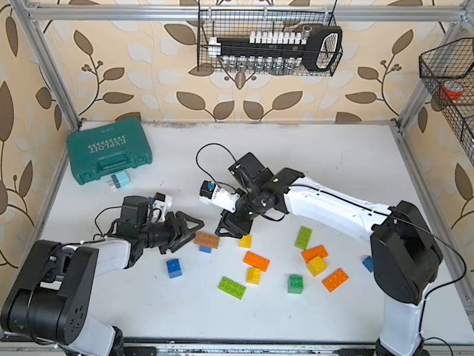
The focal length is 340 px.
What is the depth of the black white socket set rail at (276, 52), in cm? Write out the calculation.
Edges: (275, 31), (278, 73)
True size: about 11.0 cm
Size in the image = sqrt((278 - 275)^2 + (73 - 31)^2) = 42 px
Distance from the camera = focal length * true size / size in the image = 340 * 11.0 / 42 = 89.0 cm
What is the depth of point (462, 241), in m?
0.98
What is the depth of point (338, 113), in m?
1.25
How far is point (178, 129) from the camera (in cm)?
121.4
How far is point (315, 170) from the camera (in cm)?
110.0
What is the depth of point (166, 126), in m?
1.22
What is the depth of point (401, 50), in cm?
104.1
